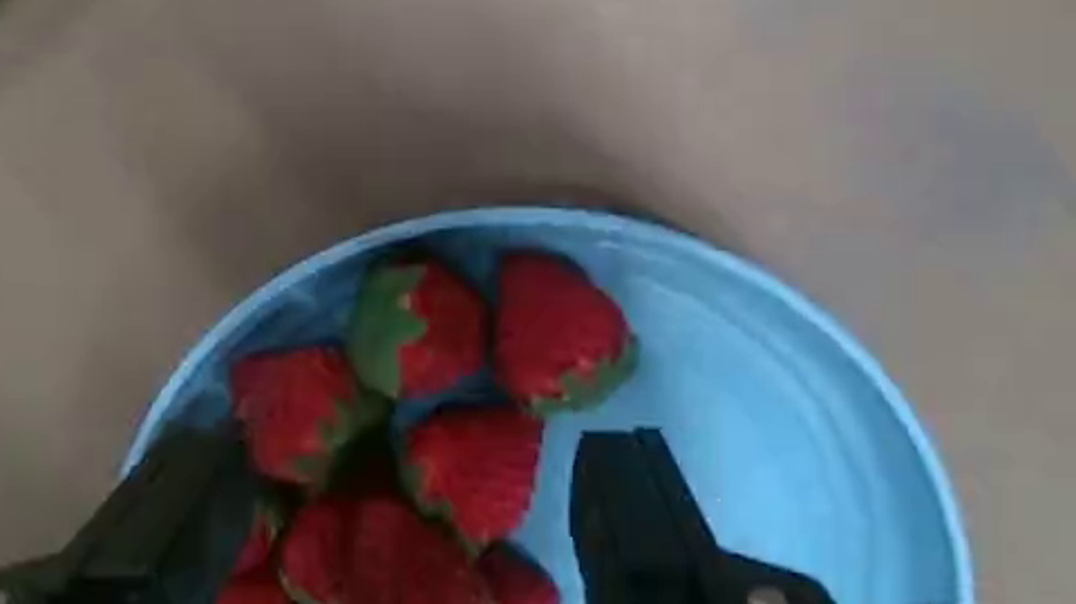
The answer for where the blue bowl at (806, 457) is vertically in the image relative to the strawberry at (562, 334) is down.
To reach the strawberry at (562, 334), the blue bowl at (806, 457) would have to move horizontally in the image, toward the left.
